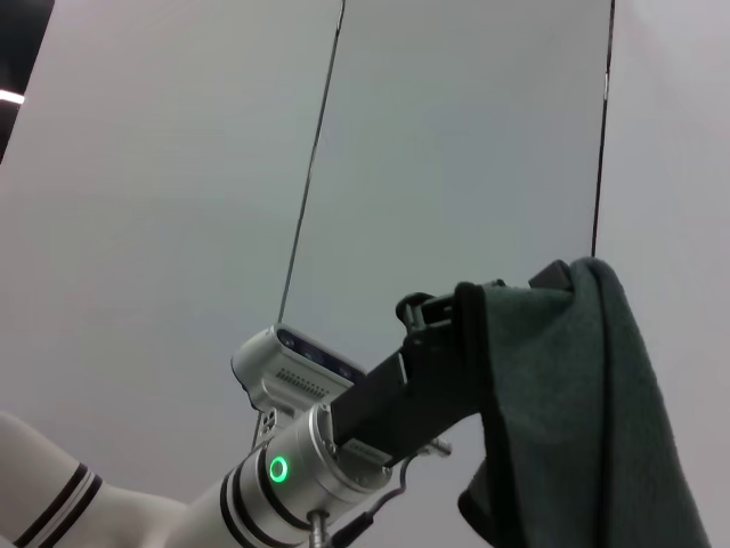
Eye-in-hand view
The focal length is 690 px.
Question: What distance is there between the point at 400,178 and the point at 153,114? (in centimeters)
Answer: The distance is about 33.6 centimeters.

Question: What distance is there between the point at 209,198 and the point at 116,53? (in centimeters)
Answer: The distance is about 23.9 centimeters.

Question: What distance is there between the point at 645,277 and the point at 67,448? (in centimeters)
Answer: The distance is about 70.8 centimeters.

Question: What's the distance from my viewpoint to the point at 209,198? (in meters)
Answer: Approximately 0.889 meters.

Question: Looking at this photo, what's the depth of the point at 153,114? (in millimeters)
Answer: That's 910 millimeters.

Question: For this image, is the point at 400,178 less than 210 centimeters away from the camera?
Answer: Yes

